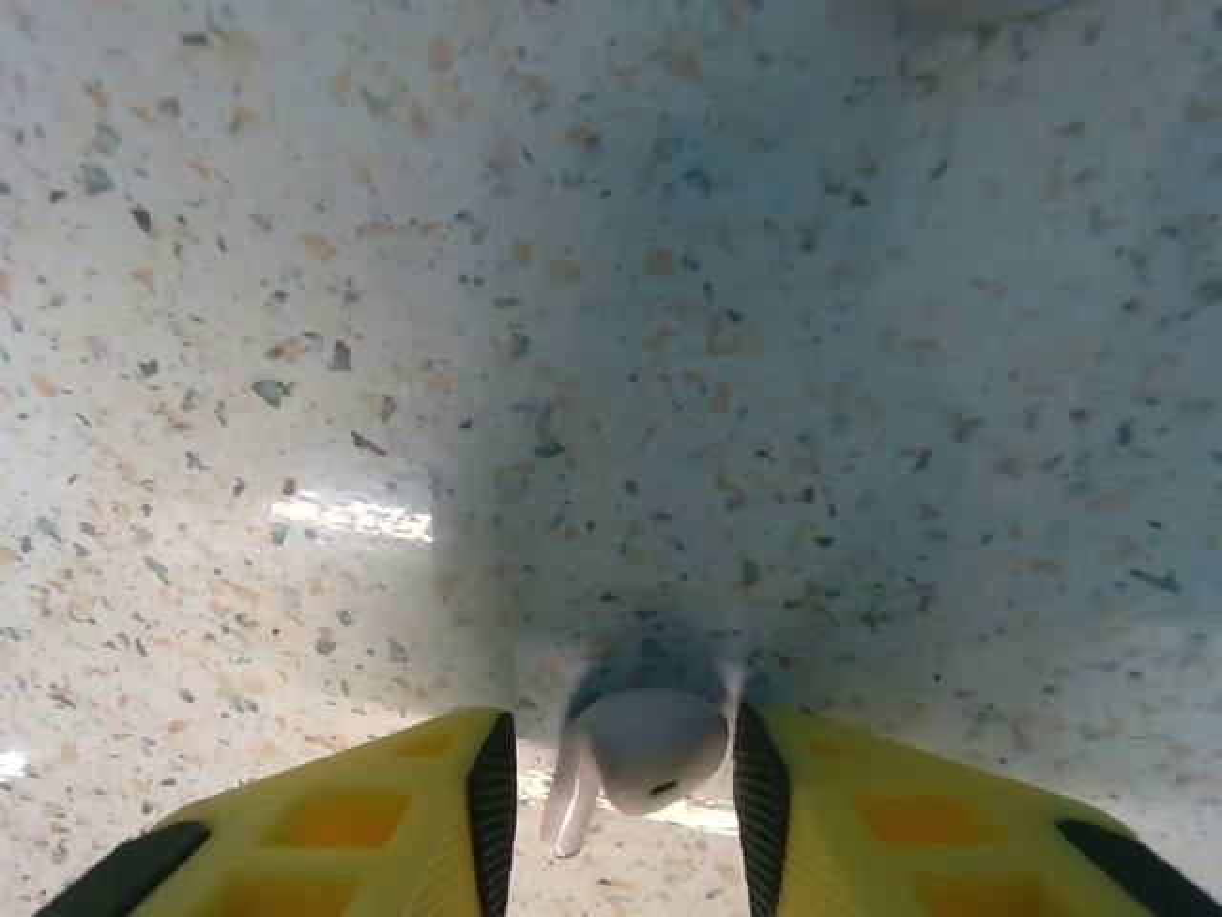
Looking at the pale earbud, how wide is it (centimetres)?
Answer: 1.5
